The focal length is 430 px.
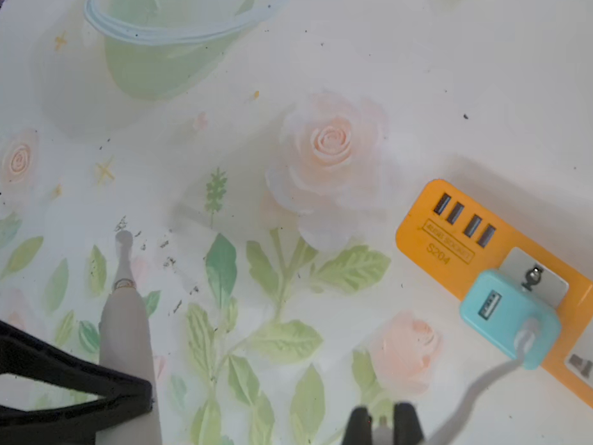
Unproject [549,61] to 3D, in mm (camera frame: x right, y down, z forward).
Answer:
(168, -99, 251)

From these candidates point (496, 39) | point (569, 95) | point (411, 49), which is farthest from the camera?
point (411, 49)

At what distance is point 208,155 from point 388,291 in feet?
0.65

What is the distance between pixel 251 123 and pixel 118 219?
6.17 inches

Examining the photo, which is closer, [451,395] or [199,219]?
[451,395]

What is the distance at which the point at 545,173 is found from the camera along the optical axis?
9.64 inches

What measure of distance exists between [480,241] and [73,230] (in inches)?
15.42

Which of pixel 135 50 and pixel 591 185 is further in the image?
pixel 135 50

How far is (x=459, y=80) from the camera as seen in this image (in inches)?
11.12

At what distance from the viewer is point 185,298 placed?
1.262 feet

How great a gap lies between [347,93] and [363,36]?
0.05 m

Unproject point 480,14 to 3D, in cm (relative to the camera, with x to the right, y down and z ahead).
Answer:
(13.3, -14.0, 28.0)

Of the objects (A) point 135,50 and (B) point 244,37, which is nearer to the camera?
(B) point 244,37

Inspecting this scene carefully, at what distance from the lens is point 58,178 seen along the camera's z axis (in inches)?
19.54

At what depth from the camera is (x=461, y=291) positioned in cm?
23.7

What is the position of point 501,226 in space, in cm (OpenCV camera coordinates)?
(11.7, 0.3, 22.9)

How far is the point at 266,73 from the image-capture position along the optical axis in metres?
0.38

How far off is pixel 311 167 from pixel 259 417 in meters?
0.17

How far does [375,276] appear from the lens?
0.30 meters

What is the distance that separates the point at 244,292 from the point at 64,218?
0.23 metres

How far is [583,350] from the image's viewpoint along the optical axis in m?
0.20

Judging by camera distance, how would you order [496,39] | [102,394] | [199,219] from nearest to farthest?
[102,394] < [496,39] < [199,219]

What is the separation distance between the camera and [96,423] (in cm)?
20.0
